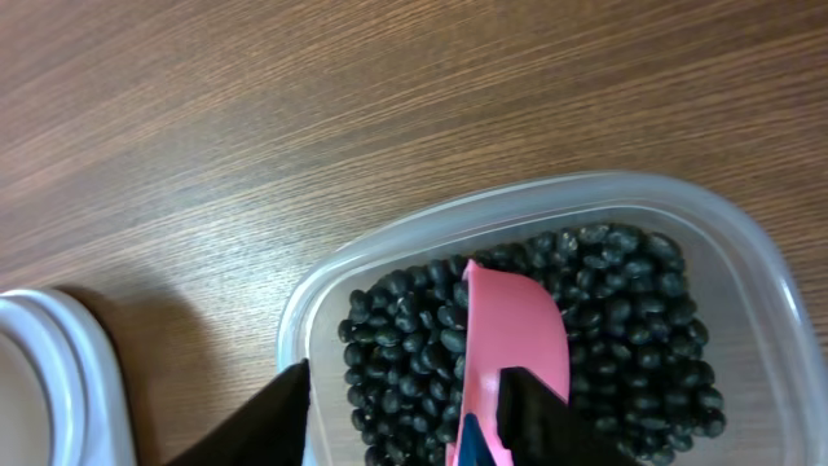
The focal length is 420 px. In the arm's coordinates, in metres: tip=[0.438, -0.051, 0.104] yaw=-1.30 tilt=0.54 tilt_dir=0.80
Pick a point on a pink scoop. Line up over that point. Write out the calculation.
Pink scoop: at (515, 337)
Where the gripper would land: (457, 335)
Gap right in the image ≈ 0.020 m
Gap up in the image ≈ 0.003 m
Image right, in the arm's axes = (cos(yaw), sin(yaw)) = (cos(-1.30), sin(-1.30)) = (0.267, -0.964)
Image up, in the arm's axes = (-sin(yaw), cos(yaw)) = (0.964, 0.267)
Move = gap right × image right + gap up × image up = 0.020 × (0.267, -0.964) + 0.003 × (0.964, 0.267) = (0.008, -0.018) m
Goal = tip + move = (0.438, -0.051) + (0.008, -0.018) = (0.446, -0.069) m
Distance to move = √(0.008² + (-0.018)²) = 0.01970 m
Lined up before the move (within 0.02 m)? 0.01970 < 0.02, so yes
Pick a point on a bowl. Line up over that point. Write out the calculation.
Bowl: at (763, 356)
Where the gripper would land: (457, 335)
Gap right in the image ≈ 0.115 m
Gap up in the image ≈ -0.012 m
Image right, in the arm's axes = (cos(yaw), sin(yaw)) = (cos(-1.30), sin(-1.30)) = (0.267, -0.964)
Image up, in the arm's axes = (-sin(yaw), cos(yaw)) = (0.964, 0.267)
Move = gap right × image right + gap up × image up = 0.115 × (0.267, -0.964) + (-0.012) × (0.964, 0.267) = (0.019, -0.114) m
Goal = tip + move = (0.438, -0.051) + (0.019, -0.114) = (0.457, -0.165) m
Distance to move = √(0.019² + (-0.114)²) = 0.116 m
Lined up before the move (within 0.02 m)? 0.116 ≥ 0.02, so no
